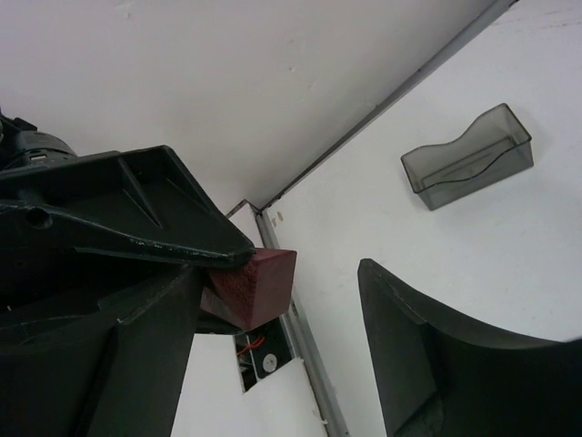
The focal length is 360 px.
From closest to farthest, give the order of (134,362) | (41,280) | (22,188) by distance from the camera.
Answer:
1. (134,362)
2. (22,188)
3. (41,280)

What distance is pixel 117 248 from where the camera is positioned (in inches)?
5.51

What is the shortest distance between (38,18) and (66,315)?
1.817 feet

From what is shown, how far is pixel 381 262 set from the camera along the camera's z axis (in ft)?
1.88

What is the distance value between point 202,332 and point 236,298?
2.8cm

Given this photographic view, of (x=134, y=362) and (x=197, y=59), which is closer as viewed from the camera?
(x=134, y=362)

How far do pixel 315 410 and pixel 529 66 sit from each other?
24.86 inches

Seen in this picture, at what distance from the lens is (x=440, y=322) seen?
8.1 centimetres

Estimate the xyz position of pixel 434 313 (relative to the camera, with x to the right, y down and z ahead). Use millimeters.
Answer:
(35, 23, 88)

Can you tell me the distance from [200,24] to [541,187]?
1.884 feet

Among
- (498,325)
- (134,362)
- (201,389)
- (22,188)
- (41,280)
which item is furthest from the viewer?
(201,389)

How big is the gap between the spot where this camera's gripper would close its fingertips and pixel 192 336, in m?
0.04

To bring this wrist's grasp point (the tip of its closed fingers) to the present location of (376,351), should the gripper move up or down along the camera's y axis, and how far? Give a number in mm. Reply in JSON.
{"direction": "down", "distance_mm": 24}

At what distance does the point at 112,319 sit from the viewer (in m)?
0.09

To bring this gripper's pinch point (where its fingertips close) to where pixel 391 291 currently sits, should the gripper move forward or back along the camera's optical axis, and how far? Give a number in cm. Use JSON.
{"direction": "back", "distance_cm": 4.4}

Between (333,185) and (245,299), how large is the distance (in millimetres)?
592

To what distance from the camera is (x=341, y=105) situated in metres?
0.79

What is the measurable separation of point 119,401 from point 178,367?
4.0 cm

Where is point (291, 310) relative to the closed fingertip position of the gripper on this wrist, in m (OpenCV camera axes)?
(0.003, 0.138, 0.481)

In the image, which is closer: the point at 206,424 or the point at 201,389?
the point at 206,424

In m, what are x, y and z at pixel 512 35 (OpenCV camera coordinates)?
(0.383, -0.324, 0.618)

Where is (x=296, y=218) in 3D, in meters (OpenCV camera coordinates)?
(0.008, -0.004, 0.741)

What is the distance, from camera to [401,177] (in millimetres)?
625

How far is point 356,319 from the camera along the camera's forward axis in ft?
1.82

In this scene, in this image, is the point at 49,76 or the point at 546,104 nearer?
the point at 546,104

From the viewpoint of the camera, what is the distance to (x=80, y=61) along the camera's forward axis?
22.18 inches

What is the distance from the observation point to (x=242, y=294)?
143 millimetres
